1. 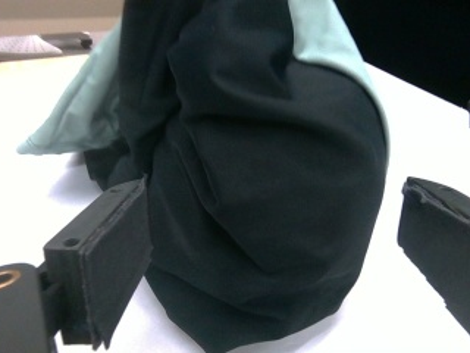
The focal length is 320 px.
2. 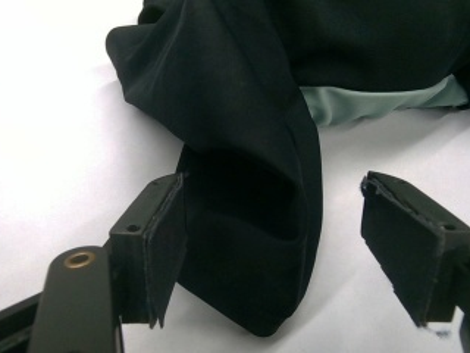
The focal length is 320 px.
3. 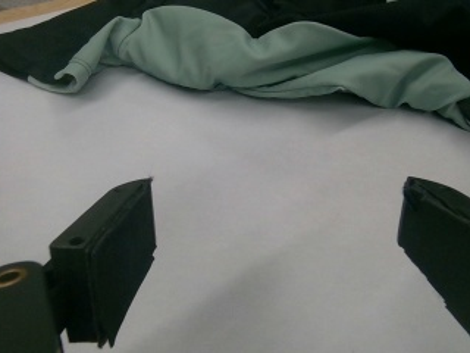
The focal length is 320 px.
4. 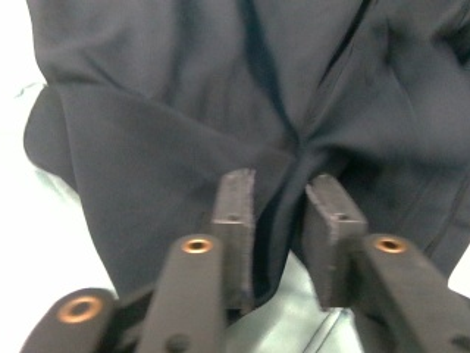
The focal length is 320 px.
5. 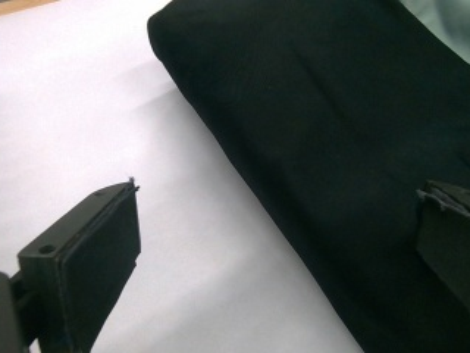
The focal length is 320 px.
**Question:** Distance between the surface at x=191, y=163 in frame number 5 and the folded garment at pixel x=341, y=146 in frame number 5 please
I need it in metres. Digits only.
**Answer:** 0.083

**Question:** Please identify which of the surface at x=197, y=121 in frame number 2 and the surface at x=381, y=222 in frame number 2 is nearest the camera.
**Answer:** surface at x=381, y=222 in frame number 2

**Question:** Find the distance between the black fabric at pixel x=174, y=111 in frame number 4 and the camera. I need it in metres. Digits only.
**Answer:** 0.105

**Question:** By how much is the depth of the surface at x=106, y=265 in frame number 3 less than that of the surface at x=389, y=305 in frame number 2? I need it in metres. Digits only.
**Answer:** 0.064

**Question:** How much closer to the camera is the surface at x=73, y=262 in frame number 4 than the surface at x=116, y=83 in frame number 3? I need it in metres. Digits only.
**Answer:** 0.128

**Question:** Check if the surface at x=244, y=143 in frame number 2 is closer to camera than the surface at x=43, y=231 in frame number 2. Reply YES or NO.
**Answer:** YES

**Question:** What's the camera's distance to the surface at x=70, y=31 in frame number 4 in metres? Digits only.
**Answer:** 0.119

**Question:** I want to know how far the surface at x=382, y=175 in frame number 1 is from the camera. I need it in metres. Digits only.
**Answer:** 0.143

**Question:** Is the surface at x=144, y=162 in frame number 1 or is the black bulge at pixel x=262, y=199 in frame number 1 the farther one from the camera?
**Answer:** surface at x=144, y=162 in frame number 1

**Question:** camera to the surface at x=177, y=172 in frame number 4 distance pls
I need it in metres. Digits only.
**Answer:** 0.099

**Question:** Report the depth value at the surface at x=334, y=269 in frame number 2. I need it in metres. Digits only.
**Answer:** 0.143

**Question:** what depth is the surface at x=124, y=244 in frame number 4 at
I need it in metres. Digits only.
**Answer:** 0.094

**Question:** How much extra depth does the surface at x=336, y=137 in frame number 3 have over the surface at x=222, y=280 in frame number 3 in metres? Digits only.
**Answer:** 0.061

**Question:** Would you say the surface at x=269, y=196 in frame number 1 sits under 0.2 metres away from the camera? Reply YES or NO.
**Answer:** YES

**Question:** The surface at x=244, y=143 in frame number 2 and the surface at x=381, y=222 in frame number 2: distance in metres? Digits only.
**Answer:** 0.048

